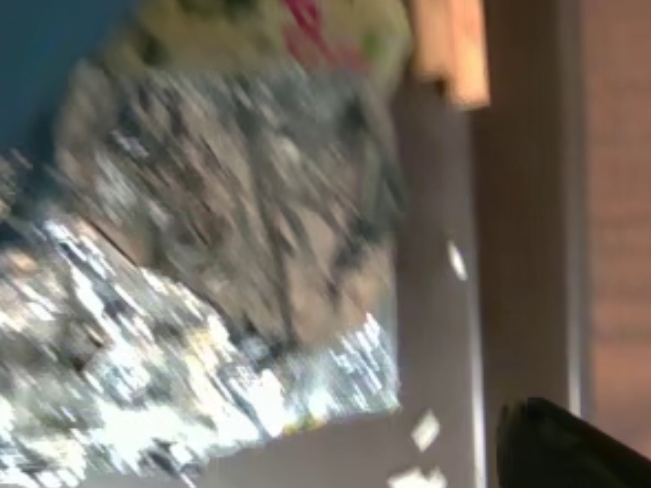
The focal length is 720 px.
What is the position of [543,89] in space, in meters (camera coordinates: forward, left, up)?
(0.152, -0.044, 0.032)

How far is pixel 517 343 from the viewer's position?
156 millimetres

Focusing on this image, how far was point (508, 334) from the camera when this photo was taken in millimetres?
155

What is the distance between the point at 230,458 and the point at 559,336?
0.075 m

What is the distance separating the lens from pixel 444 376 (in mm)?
150

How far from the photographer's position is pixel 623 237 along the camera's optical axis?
0.167m

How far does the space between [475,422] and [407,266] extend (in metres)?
0.036

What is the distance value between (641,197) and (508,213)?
0.035 m

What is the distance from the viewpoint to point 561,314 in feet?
0.531

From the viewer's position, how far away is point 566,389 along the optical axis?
16.4 cm

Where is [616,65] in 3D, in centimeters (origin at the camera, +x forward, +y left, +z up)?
(16.0, -6.1, 3.8)

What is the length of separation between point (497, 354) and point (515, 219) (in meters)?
0.027

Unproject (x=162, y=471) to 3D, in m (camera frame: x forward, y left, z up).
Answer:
(0.127, 0.029, -0.040)

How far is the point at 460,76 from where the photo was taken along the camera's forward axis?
138 mm

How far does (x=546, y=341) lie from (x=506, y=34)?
2.52 inches

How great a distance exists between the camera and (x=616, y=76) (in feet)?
0.527

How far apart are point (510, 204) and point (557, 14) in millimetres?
40

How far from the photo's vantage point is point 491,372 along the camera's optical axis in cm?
15.4
